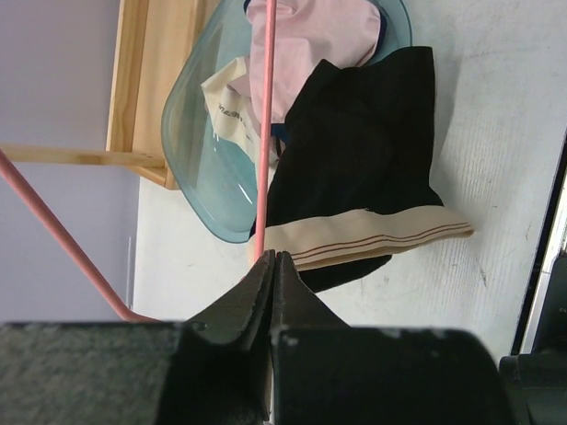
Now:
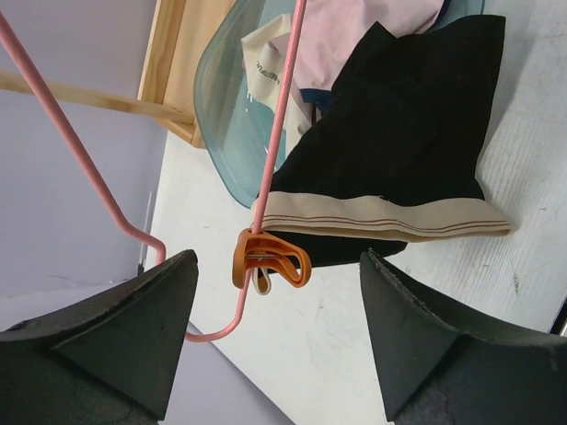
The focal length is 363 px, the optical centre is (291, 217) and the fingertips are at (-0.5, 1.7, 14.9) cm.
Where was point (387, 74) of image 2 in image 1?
[339, 103]
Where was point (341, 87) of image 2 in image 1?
[294, 120]
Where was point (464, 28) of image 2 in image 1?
[398, 60]
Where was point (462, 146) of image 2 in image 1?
[415, 160]
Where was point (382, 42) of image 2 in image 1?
[330, 75]
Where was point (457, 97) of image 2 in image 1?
[403, 119]
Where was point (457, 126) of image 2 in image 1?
[407, 143]
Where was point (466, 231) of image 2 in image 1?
[438, 235]
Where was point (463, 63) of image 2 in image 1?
[403, 89]
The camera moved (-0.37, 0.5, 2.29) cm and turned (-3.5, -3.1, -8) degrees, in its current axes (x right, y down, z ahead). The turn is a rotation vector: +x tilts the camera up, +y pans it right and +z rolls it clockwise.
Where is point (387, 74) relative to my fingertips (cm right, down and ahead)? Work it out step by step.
Same point in image 1: (339, 103)
Lens distortion: small, but there's too little parallax to triangulate reliably
Depth ≈ 32.6 cm
Right of the camera ≈ 8.7 cm
Down from the camera ≈ -13.0 cm
From the fingertips = (right, down, depth) − fingertips = (8.7, -13.0, 32.6) − (-0.5, 1.7, 14.9) = (9.2, -14.7, 17.7) cm
Would the fingertips close on that exact spot? no
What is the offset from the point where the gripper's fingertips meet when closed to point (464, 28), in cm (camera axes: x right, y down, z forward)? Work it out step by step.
Same point in image 1: (398, 60)
Lens distortion: small
With the camera's turn undone = (398, 60) rotated by (3.5, 3.1, 8) degrees = (447, 48)
Parallax in y = 48 − 28 = 20 px
Pixels from centre = 48 − 217 = -169 px
Depth = (focal length × move down − pixels from centre × move ahead) / parallax = (363 × 0.5 − (-169) × 2.29) / 20 = (181.5 − (-387.01)) / 20 = 568.51 / 20 = 28.4 cm
Right of the camera ≈ 13.7 cm
Down from the camera ≈ -15.0 cm
From the fingertips = (right, down, depth) − fingertips = (13.7, -15.0, 28.4) − (-0.5, 1.7, 14.9) = (14.2, -16.7, 13.5) cm
Would the fingertips close on that exact spot? no
